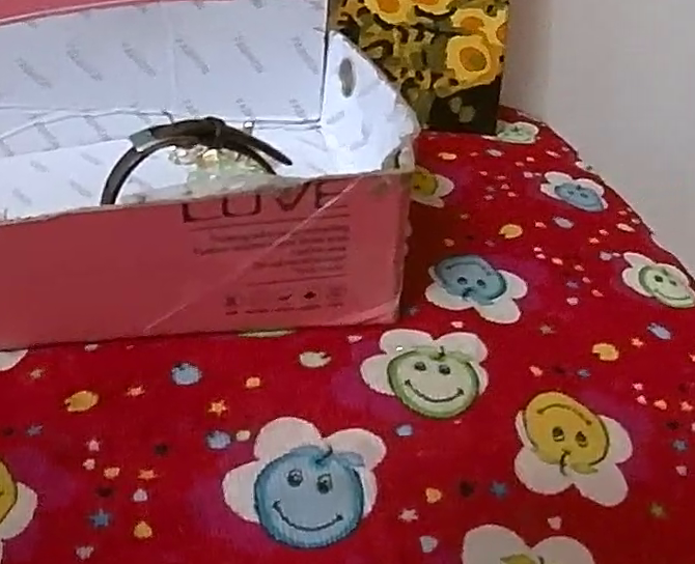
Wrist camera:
Which is further into the scene, the surface at (2, 88) or the surface at (565, 161)? surface at (565, 161)
What distance is there between the surface at (348, 473) and the surface at (588, 364), in cm? 9.0
So how far is the surface at (88, 168) from the surface at (2, 88), in cm? 6.9
farther from camera: the surface at (88, 168) than the surface at (348, 473)? Answer yes or no. yes
How far does the surface at (565, 161) sit from the surface at (160, 419), in cm? 26.1
What's the distance from my viewpoint to the surface at (160, 419), in cm? 15.8
From this vantage point, how far off is the surface at (342, 489), in cm? 14.5
Tell me the distance from the viewpoint to the surface at (588, 364). Give it in cm. 19.1
